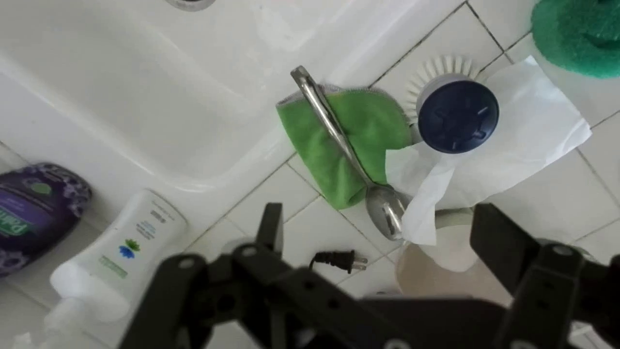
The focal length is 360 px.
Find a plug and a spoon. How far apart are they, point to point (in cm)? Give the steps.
Plug: pixel (343, 260), depth ≈ 43.0 cm
Spoon: pixel (384, 204), depth ≈ 36.3 cm
Offset across the image ≈ 8.1 cm
Depth offset = 43.0 - 36.3 = 6.7 cm
Distance = √(offset across the image² + depth offset²) = √(8.1² + 6.7²) = 10.5 cm
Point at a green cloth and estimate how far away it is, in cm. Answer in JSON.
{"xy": [371, 117], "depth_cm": 33.9}
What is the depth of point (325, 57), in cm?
34.4
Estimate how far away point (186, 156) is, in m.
0.451
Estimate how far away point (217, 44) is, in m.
0.528
